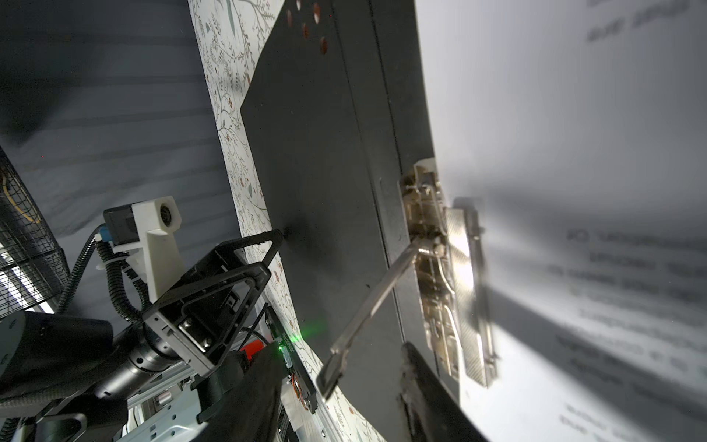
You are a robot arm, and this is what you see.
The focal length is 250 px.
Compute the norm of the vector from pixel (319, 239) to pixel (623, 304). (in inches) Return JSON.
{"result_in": 6.7}
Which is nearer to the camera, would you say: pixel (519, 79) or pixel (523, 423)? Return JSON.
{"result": "pixel (519, 79)"}
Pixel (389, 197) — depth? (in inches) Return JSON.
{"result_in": 4.8}
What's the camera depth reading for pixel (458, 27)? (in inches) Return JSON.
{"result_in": 2.9}
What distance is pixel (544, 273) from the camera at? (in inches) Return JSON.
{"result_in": 2.9}
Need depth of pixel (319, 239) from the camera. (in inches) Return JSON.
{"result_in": 8.1}
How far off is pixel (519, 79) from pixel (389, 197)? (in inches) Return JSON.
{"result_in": 2.6}
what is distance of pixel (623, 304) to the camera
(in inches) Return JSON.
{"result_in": 2.4}
